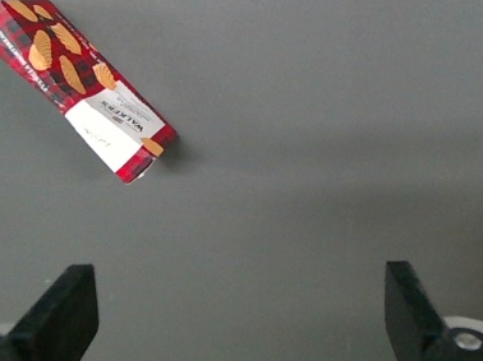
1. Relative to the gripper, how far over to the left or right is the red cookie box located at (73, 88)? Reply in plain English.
For the red cookie box located at (73, 88): 18.4 cm to the left.
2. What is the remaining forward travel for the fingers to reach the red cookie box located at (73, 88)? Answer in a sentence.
It's 33.4 cm.
